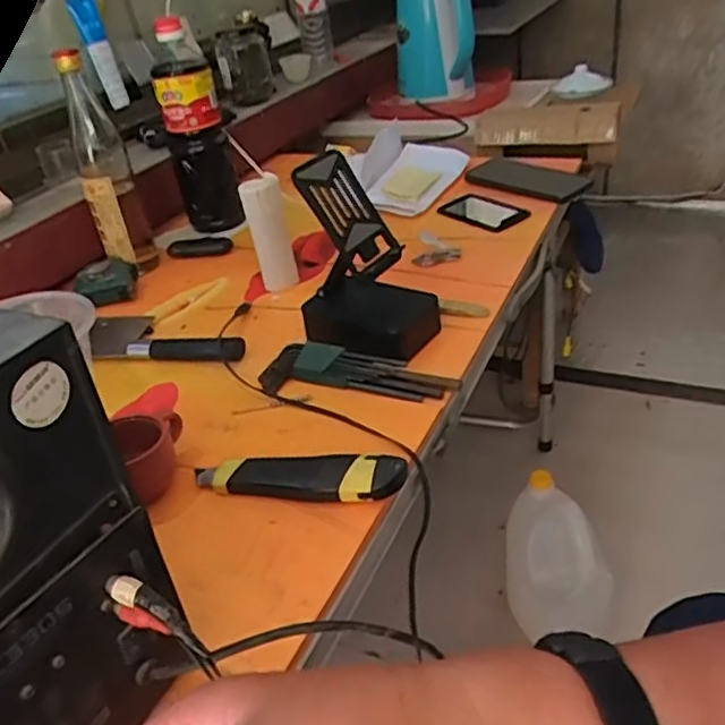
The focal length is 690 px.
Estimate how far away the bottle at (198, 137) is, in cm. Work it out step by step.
Endpoints: (165, 16), (220, 232)
True size ~ 29.6 cm
Apparent size = sqrt((220 - 165)**2 + (232 - 16)**2) = 223 px
Depth = focal length * true size / apparent size = 690 * 29.6 / 223 = 91.6 cm
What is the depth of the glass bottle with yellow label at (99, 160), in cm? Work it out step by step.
Endpoints: (69, 48), (138, 270)
True size ~ 27.6 cm
Apparent size = sqrt((138 - 69)**2 + (270 - 48)**2) = 232 px
Depth = focal length * true size / apparent size = 690 * 27.6 / 232 = 82.1 cm
